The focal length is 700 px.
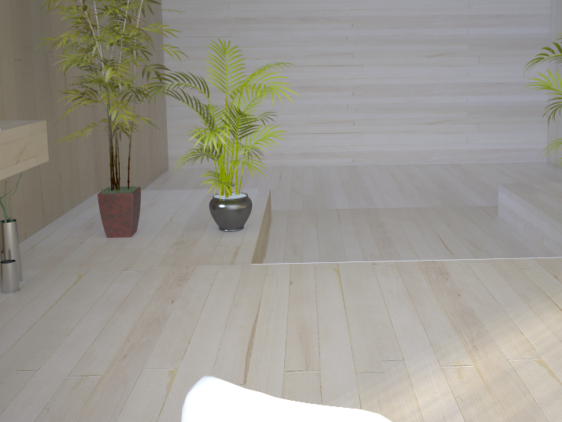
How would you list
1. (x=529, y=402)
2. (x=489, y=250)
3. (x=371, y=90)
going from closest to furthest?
(x=529, y=402)
(x=489, y=250)
(x=371, y=90)

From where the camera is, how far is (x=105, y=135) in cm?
578

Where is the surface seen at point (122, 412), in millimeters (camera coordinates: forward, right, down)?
(2138, -461, 587)

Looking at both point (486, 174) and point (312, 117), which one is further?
point (312, 117)

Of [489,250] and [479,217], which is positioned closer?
[489,250]

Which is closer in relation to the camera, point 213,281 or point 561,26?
point 213,281

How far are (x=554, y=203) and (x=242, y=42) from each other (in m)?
4.50

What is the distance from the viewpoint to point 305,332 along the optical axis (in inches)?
105

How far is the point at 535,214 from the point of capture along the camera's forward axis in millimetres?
4628

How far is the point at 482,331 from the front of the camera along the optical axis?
2618mm

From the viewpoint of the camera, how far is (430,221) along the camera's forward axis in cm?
544

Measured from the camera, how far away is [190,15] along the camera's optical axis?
8017 millimetres

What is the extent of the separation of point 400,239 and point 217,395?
426 cm

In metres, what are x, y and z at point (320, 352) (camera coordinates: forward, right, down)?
(2.49, 0.14, 0.49)

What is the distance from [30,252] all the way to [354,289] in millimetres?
1857

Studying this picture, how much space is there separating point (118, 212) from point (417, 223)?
7.82 feet

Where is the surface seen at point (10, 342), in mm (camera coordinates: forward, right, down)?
(2686, -989, 478)

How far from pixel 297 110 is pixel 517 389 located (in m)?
6.32

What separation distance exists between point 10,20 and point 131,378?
8.13ft

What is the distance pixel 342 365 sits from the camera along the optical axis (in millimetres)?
2381

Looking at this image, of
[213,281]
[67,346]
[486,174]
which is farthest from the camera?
[486,174]

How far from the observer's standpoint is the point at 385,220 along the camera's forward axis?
217 inches

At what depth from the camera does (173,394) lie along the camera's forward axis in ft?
7.33
